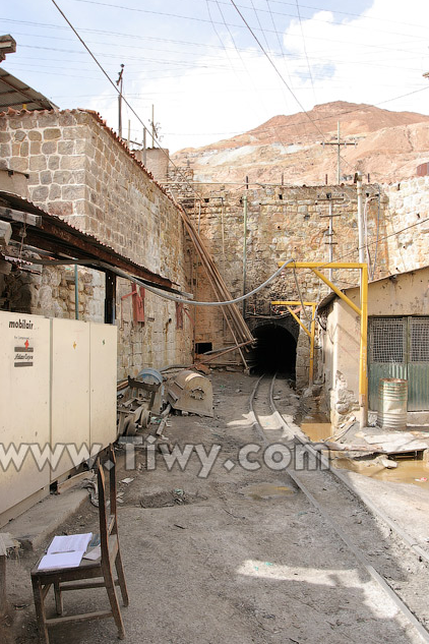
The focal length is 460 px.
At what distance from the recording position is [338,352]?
35.6 ft

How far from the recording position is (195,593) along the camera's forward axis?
144 inches

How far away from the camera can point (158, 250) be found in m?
14.9

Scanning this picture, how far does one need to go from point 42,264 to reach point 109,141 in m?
4.79

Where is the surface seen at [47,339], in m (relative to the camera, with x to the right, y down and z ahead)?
(-1.83, 0.19, 5.03)

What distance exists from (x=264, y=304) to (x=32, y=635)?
62.8 ft

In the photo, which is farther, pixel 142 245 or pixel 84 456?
pixel 142 245

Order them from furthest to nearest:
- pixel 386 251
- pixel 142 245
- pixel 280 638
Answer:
pixel 386 251 > pixel 142 245 > pixel 280 638

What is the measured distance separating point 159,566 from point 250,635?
1201mm

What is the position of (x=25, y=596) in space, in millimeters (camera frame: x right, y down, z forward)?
(-1437, 2093, 3450)

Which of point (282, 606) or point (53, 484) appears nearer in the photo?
point (282, 606)

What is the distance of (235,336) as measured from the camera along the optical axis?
67.0 ft

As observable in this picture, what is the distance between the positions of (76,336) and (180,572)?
309cm

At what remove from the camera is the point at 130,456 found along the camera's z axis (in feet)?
24.6

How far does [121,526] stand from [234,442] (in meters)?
4.69

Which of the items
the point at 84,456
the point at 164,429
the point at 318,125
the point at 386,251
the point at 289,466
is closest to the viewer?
the point at 84,456

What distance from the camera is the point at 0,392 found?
162 inches

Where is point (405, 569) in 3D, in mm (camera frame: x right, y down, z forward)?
(1803, 2336, 4250)

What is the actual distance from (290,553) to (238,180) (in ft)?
165

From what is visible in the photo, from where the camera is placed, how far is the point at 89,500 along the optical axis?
5.40m

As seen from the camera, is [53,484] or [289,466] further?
[289,466]

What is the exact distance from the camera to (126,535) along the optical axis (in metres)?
4.68

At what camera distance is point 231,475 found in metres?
7.24
